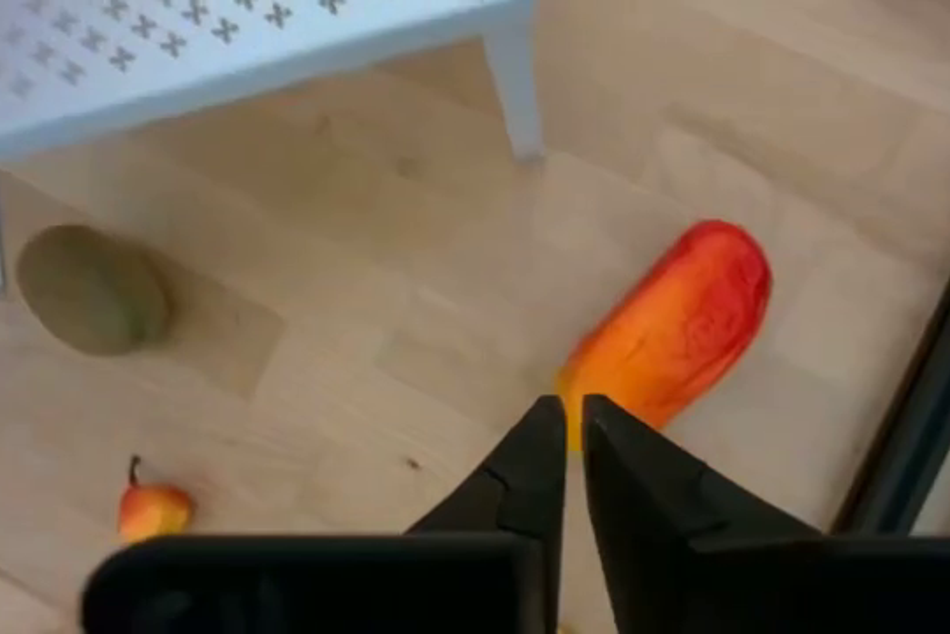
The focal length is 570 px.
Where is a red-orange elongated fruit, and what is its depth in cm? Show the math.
Position in the image: (674, 335)
Edge pixels: (620, 304), (709, 389)
Size in pixels = √((709 - 620)² + (389 - 304)²) = 123 px
Real size ≈ 5.0 cm
Distance = focal length × real size / size in pixels = 570 × 5.0 / 123 = 23.2 cm
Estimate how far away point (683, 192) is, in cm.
28.3
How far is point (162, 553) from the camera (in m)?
0.034
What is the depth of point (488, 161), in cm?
29.5
